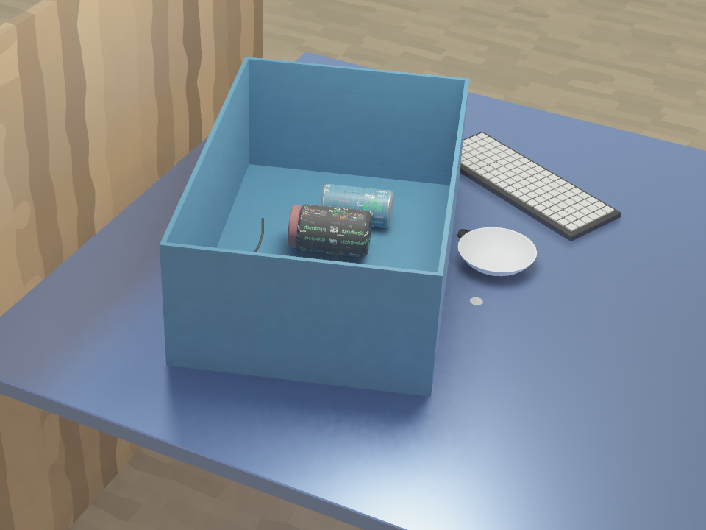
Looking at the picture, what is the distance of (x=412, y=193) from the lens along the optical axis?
2385mm

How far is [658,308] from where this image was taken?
7.002 ft

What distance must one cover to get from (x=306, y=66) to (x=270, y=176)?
0.224 m

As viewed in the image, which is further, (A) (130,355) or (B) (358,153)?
(B) (358,153)

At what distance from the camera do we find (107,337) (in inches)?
79.36

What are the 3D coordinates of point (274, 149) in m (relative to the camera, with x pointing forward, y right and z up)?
(2.419, -0.145, 0.214)

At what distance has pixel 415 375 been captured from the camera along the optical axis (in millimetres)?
1913

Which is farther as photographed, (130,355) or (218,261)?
(130,355)

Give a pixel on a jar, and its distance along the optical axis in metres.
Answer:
[329,230], 2.166 metres

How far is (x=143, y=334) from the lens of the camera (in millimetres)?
2025

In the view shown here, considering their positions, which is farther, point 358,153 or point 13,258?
point 358,153

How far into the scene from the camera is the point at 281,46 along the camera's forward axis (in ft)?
14.930

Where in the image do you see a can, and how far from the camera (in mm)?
[361,201], 2249 mm

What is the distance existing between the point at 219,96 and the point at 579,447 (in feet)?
4.132

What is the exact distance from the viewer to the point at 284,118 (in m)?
2.379

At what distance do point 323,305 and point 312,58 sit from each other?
42.59 inches

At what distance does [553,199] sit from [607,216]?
102 mm

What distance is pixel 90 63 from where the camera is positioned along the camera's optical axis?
90.05 inches

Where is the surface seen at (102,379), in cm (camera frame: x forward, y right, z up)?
(193.5, -37.0, -16.9)
